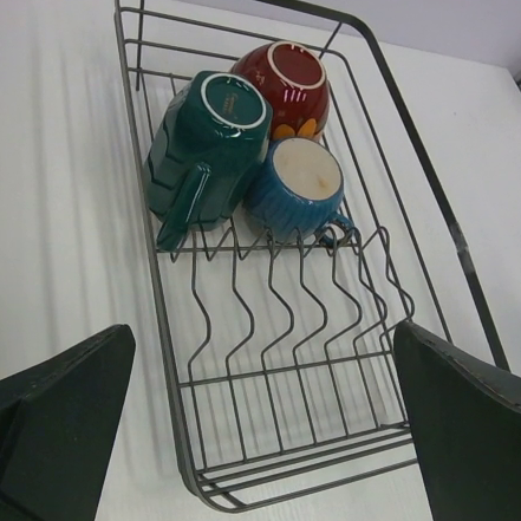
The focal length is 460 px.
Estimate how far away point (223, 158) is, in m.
0.31
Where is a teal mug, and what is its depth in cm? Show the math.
Position in the image: (209, 145)
Opposite edges: (165, 249), (239, 77)
Span in the image = sqrt((239 - 165)^2 + (249 - 77)^2) = 187 px
Real span: about 13.1 cm
Depth = focal length * real span / span in the image = 460 * 13.1 / 187 = 32.2 cm
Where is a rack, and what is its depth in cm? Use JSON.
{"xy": [285, 399], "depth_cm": 38.2}
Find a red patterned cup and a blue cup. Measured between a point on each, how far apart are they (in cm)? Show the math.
Red patterned cup: pixel (282, 69), depth: about 39.3 cm
Blue cup: pixel (295, 193), depth: about 36.5 cm
Offset across the image: about 11.2 cm
Depth offset = 39.3 - 36.5 = 2.8 cm
Distance = sqrt(offset across the image^2 + depth offset^2) = sqrt(11.2^2 + 2.8^2) = 11.5 cm
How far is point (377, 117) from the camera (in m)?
0.59
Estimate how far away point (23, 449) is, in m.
0.08
